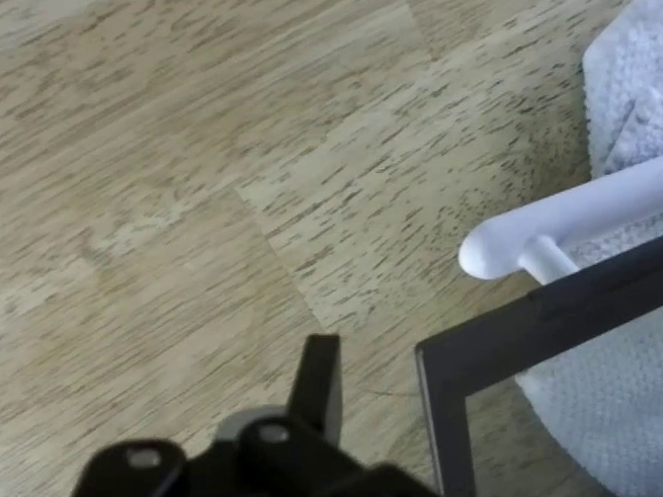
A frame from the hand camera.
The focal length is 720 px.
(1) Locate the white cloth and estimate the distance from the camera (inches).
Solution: (633, 74), 10.3 inches
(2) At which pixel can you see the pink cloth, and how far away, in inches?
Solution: Not in the image
